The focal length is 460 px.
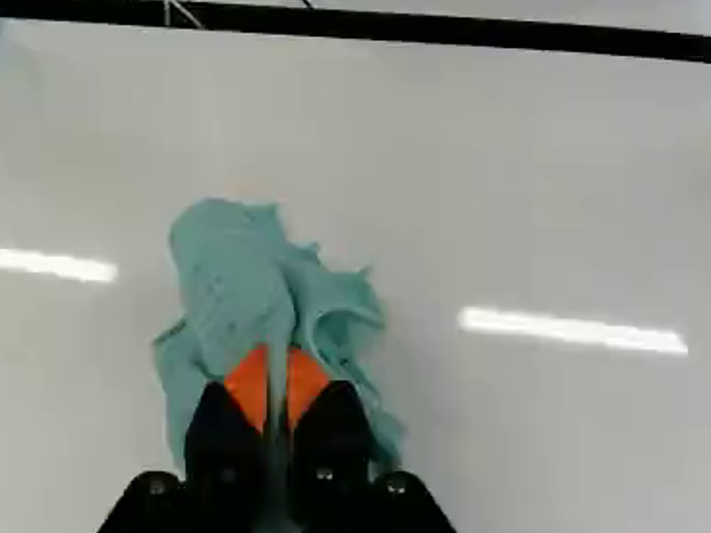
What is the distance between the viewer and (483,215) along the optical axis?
0.344 m

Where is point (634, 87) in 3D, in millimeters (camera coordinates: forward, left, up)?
(416, -217, 141)

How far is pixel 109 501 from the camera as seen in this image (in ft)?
0.740

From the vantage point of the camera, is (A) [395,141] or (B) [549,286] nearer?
(B) [549,286]

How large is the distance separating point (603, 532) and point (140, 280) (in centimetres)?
30.3

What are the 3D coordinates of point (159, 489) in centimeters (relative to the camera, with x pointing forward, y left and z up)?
(11.1, 5.1, -5.9)

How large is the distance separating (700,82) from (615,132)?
3.89 inches

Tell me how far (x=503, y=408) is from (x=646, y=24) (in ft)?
1.193

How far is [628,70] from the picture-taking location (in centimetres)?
42.4

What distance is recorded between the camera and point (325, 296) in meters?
0.194

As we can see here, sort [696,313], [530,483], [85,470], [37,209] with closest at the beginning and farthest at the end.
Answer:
[85,470] < [530,483] < [37,209] < [696,313]

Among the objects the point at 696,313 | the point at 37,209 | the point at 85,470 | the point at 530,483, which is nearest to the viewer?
the point at 85,470

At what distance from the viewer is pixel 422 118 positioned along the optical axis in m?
0.376

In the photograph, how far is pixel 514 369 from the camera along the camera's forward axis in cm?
29.6

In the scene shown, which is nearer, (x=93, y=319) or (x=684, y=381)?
(x=93, y=319)

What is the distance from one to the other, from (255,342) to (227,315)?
0.018 m

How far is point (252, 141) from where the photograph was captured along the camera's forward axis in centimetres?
34.7

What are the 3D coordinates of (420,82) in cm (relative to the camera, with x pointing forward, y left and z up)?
(39.2, -4.9, 14.7)

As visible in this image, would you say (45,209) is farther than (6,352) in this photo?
Yes

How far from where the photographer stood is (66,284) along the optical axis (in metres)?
0.277

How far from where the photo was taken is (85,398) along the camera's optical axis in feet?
0.813

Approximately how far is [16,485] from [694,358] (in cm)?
40.6

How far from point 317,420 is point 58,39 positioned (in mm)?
414
